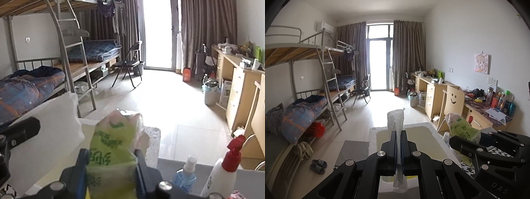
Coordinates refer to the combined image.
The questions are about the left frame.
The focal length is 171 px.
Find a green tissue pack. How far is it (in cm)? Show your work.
Location: (112, 165)
Edge pixels: (86, 168), (135, 171)
Size in pixels = √((135 - 86)² + (171 - 168)²) = 49 px
Physical size ≈ 2.9 cm
Depth = focal length × physical size / size in pixels = 171 × 2.9 / 49 = 10.1 cm
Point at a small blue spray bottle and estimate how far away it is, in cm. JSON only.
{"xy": [186, 175], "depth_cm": 25.9}
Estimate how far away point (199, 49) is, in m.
2.692
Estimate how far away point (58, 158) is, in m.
0.179
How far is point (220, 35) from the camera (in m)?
2.646
